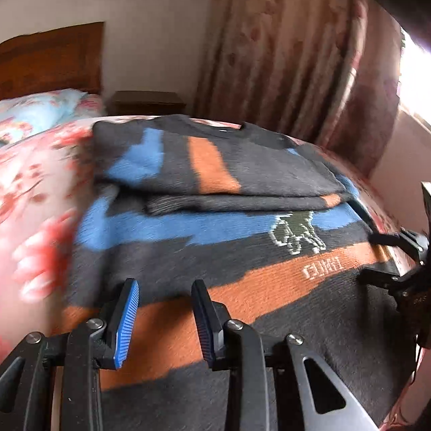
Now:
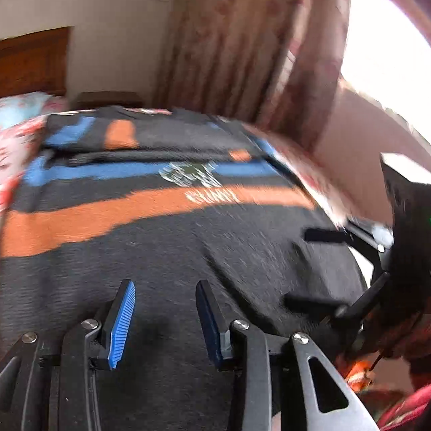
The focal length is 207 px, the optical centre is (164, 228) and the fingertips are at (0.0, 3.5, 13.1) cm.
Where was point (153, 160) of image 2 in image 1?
[254, 210]
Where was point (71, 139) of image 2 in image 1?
[144, 170]
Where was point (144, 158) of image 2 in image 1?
[245, 207]
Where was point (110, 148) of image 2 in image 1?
[205, 191]
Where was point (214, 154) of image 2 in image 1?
[313, 200]
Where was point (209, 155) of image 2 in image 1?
[308, 202]
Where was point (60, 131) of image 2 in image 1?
[123, 154]
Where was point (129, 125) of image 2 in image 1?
[213, 149]
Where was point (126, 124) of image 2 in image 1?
[208, 148]
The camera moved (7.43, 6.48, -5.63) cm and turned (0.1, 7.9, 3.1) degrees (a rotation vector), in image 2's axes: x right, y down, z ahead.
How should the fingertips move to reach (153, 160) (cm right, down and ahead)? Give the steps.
Match in image 1: (254, 210)
Lens distortion: too large to triangulate
Estimated depth ≈ 25.0 cm
Right of the camera ≈ -1.5 cm
Down from the camera ≈ -8.5 cm
Offset = (right, down, depth) − fingertips = (-1.5, -8.5, 25.0) − (0.0, 3.5, 13.1) = (-1.5, -12.0, 11.9) cm
Between the fingers? no
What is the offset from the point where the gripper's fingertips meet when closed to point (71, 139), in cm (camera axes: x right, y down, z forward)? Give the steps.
Match in image 1: (144, 170)
Lens distortion: too large to triangulate
Estimated depth ≈ 22.0 cm
Right of the camera ≈ -11.5 cm
Down from the camera ≈ -11.0 cm
Offset = (right, down, depth) − fingertips = (-11.5, -11.0, 22.0) − (0.0, 3.5, 13.1) = (-11.5, -14.5, 8.9) cm
Between the fingers? no
